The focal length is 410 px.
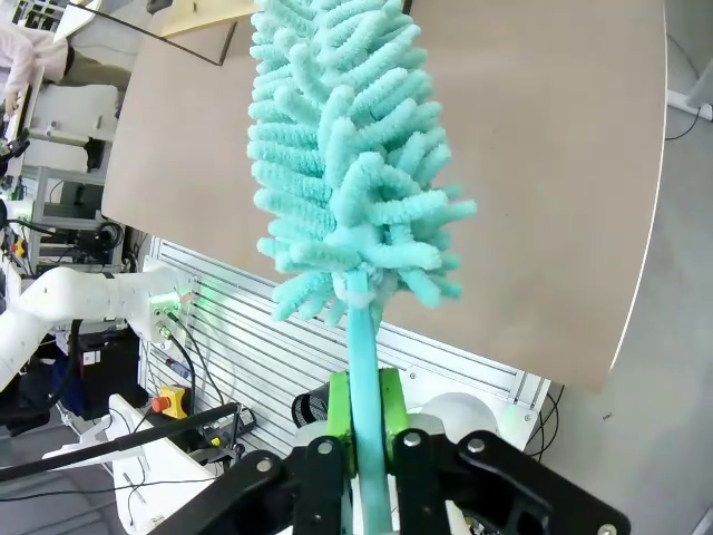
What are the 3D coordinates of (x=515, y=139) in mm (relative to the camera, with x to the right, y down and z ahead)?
(208, -177, 463)

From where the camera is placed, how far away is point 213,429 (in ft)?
2.813

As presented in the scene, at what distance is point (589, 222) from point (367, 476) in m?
0.432

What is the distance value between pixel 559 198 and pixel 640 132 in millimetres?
139

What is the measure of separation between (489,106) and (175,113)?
2.192ft

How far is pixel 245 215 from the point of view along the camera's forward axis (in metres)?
0.694

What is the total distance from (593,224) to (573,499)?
1.415 feet

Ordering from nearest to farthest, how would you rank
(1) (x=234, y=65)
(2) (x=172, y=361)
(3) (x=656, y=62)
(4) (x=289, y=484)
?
(4) (x=289, y=484)
(3) (x=656, y=62)
(1) (x=234, y=65)
(2) (x=172, y=361)

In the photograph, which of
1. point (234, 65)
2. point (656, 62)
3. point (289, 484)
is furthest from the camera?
point (234, 65)

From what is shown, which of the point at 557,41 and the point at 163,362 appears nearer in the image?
the point at 557,41

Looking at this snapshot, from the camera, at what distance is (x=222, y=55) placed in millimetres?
704

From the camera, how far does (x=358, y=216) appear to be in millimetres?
113

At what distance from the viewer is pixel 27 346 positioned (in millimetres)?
627

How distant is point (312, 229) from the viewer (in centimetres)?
11.9

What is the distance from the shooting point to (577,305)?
429 mm

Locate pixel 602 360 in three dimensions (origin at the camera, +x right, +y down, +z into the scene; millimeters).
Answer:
(301, 96, 414)

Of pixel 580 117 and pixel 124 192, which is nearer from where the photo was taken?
pixel 580 117

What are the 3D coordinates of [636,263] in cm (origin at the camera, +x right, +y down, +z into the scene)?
(33.0, -1.9, 38.6)

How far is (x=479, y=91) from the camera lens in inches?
19.09

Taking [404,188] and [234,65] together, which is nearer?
[404,188]

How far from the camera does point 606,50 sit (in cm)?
38.5

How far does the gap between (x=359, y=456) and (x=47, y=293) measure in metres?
0.822

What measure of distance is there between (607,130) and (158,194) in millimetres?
852
